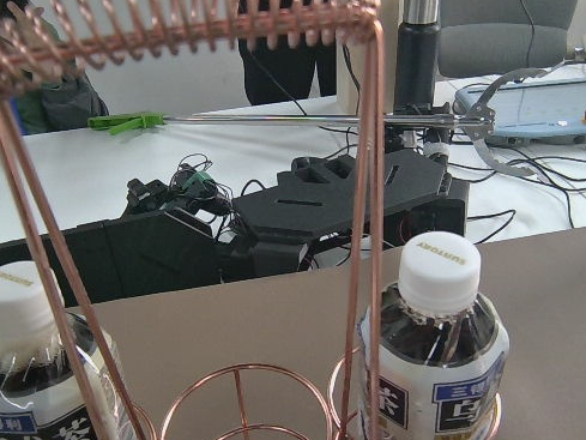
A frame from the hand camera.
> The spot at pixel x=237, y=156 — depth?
99.9 cm
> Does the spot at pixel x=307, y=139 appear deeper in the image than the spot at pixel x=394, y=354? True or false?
true
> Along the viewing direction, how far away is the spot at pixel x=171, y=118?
112.5 cm
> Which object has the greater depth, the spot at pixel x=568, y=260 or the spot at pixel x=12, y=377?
the spot at pixel x=568, y=260
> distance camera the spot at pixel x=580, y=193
84.0 cm
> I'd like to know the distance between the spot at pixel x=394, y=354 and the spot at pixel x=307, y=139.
83.9 cm
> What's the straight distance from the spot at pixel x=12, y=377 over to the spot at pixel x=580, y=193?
82.9 cm
